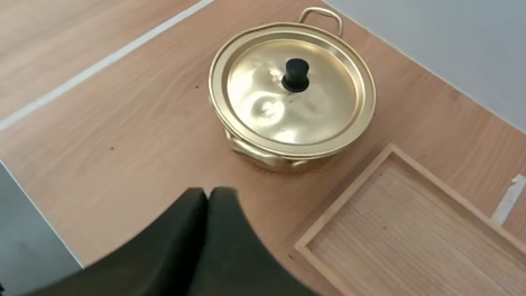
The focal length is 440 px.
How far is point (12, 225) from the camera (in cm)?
108.0
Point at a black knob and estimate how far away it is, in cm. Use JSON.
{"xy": [295, 79], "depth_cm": 42.9}
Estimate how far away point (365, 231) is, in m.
0.43
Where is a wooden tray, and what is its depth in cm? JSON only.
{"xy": [440, 279], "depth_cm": 41.0}
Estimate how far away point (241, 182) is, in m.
0.45
